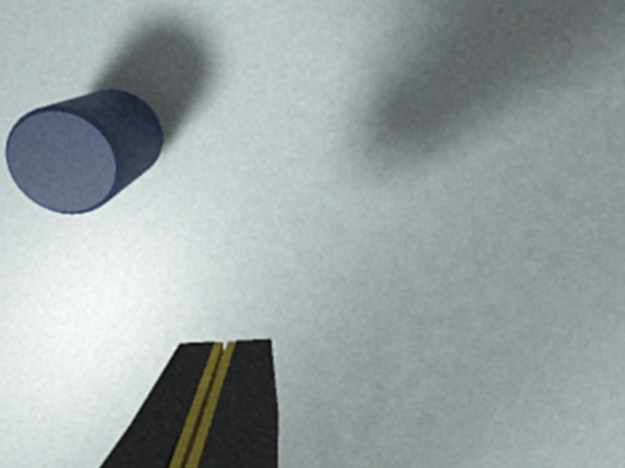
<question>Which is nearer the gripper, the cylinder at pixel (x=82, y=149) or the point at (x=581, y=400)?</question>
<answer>The cylinder at pixel (x=82, y=149).</answer>
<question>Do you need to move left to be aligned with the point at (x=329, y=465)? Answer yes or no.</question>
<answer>No.</answer>
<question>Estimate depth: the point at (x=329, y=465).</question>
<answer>Approx. 0.211 m.</answer>
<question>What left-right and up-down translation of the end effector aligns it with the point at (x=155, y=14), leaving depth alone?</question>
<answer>Left: 0.029 m, then up: 0.074 m.</answer>
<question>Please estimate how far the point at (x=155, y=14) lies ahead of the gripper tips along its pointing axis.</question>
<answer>Approx. 0.072 m.</answer>
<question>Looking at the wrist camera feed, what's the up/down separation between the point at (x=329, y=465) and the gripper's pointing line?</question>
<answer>Down: 0.095 m.</answer>
